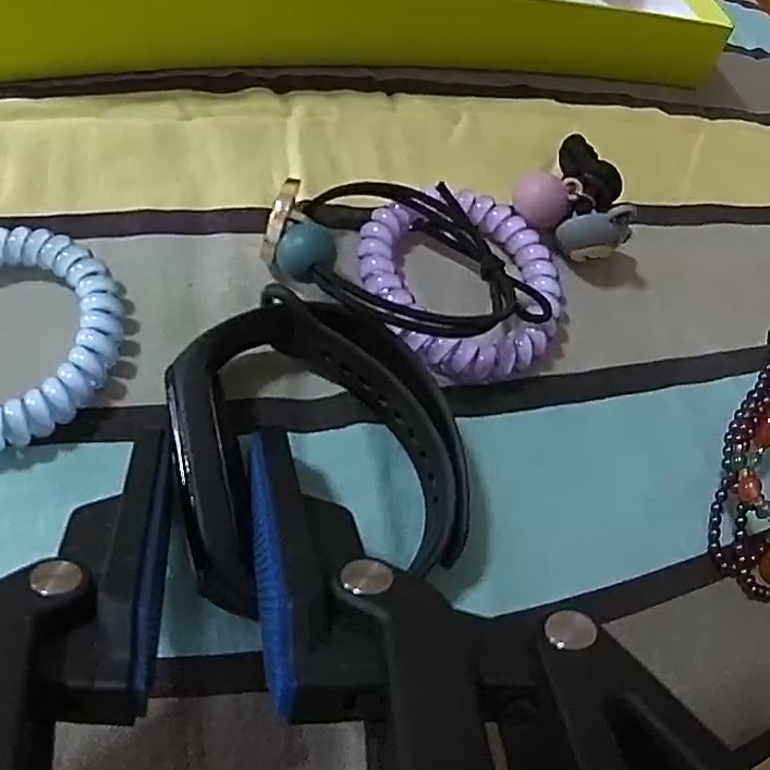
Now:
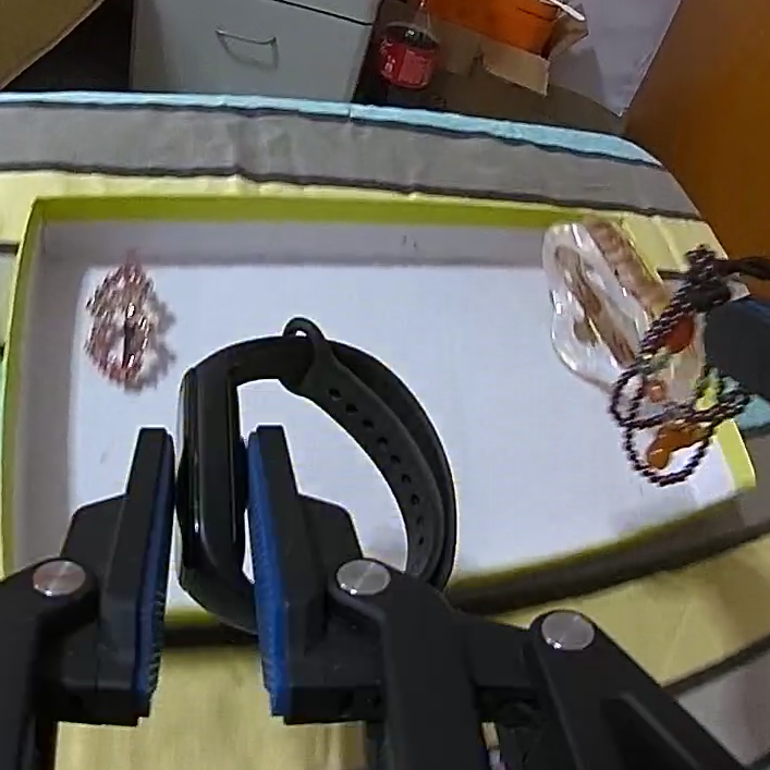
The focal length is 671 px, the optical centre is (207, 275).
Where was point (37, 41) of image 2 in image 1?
out of view
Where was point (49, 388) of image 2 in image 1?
out of view
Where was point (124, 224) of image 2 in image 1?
out of view
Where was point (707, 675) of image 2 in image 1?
[739, 217]
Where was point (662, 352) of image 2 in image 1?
moved
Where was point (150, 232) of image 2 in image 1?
out of view
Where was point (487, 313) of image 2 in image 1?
out of view
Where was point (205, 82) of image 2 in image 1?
out of view
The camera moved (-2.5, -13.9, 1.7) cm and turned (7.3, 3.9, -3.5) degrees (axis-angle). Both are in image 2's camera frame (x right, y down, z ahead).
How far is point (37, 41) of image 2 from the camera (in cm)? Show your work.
In image 1: out of view, so can't triangulate
Estimated depth ≈ 83.6 cm
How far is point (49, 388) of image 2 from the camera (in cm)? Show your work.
In image 1: out of view, so can't triangulate
Estimated depth ≈ 22.4 cm
